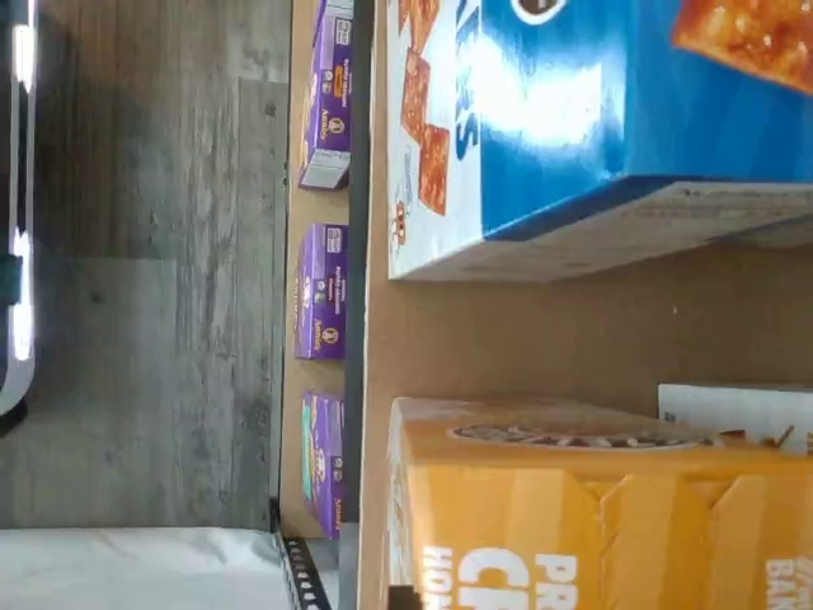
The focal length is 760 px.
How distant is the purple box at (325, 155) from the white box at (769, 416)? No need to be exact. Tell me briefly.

It's about 613 mm.

